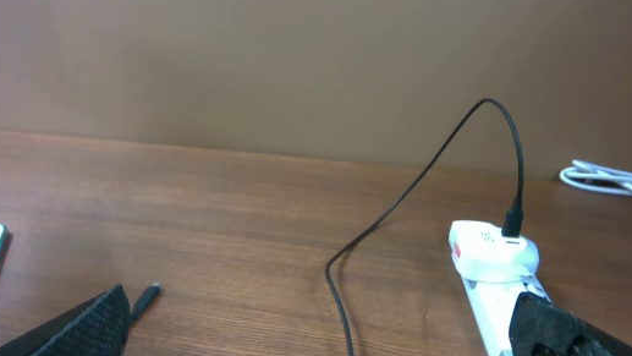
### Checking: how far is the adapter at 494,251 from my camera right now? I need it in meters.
About 0.342 m.

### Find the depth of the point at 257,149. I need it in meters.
About 0.648 m.

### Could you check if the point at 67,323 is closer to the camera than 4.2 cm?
No.

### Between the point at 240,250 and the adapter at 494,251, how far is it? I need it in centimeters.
About 24.5 cm.

